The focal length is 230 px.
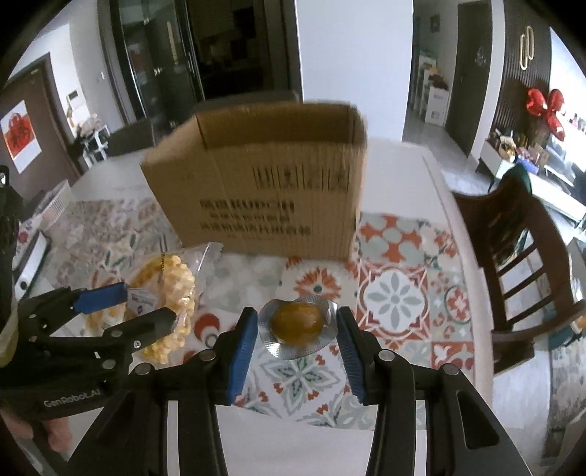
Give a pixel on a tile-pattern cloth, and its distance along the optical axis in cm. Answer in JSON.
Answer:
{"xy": [399, 293], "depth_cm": 24.1}

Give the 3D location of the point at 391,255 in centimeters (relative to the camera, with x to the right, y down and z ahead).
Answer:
(12.2, 0.4, 27.5)

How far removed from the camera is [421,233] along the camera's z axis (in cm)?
29.3

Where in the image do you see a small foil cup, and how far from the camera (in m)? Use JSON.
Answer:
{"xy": [297, 326], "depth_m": 0.113}

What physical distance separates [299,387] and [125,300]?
7.02 inches

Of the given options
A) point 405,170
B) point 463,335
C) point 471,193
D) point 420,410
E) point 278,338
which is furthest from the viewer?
point 471,193

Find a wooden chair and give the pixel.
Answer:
(553,240)

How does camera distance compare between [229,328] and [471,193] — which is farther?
[471,193]

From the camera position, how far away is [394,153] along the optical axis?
1.451 ft

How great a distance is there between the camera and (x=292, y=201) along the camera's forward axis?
20.5 centimetres

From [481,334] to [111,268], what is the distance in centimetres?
56.5

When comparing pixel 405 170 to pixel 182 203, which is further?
pixel 405 170

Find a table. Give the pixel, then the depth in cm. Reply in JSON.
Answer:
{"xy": [399, 161], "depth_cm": 42.0}

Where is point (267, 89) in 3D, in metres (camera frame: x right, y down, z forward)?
(-0.208, -1.137, 1.277)

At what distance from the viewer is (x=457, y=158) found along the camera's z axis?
1.87 m

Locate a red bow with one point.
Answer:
(546, 106)

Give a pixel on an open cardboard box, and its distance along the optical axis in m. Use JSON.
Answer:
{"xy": [264, 183], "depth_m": 0.192}

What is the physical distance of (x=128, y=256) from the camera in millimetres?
311

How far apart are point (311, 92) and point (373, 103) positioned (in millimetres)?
355

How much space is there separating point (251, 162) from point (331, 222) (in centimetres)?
9.6

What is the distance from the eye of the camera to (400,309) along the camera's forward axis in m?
0.23

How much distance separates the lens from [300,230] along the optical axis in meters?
0.24

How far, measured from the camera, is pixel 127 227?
14.17 inches
